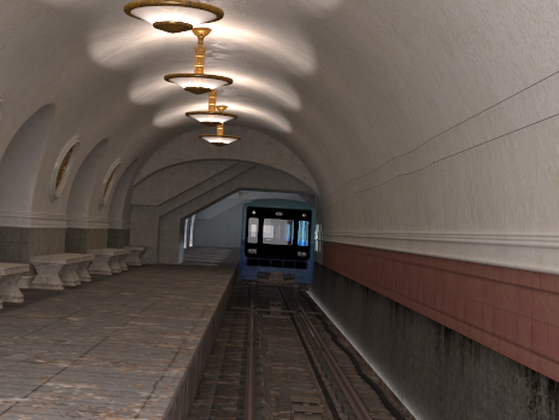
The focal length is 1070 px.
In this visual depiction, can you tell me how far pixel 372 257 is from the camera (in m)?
17.9

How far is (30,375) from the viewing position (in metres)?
7.66

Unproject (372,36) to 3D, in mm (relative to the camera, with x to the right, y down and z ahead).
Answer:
(963, -1795, 11160)

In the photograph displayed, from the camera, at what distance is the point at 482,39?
7.89 m

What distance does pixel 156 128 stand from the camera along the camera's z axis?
25.7m

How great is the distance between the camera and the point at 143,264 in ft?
98.8

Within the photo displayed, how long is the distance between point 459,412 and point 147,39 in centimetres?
755

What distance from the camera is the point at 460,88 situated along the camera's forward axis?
9.19m

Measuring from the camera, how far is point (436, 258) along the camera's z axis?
11.8m

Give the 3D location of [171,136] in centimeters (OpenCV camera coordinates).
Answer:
(-294, -198, 2899)

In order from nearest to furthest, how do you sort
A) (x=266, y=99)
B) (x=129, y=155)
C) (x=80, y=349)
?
(x=80, y=349), (x=266, y=99), (x=129, y=155)

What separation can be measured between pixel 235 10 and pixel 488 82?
242 inches

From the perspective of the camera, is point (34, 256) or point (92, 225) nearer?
point (34, 256)

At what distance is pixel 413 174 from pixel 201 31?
4133 mm

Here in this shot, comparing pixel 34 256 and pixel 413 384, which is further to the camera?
pixel 34 256

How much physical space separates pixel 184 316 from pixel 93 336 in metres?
3.08

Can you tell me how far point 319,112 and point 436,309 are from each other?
7.88m

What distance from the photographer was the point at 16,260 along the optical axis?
56.0ft

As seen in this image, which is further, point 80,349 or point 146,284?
point 146,284

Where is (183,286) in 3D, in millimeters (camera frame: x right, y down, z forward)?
(-1832, 1458, 20444)

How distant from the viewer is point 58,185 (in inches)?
749

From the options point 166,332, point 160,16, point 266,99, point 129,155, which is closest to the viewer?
point 160,16

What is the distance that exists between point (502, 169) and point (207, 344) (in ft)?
18.3
